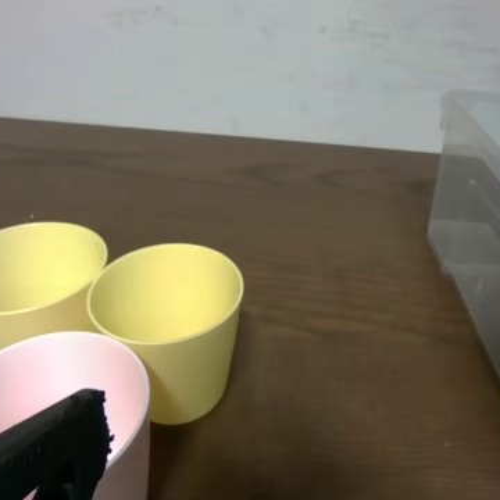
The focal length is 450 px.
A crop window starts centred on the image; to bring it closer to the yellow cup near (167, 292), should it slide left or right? Left
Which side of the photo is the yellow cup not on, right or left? Right
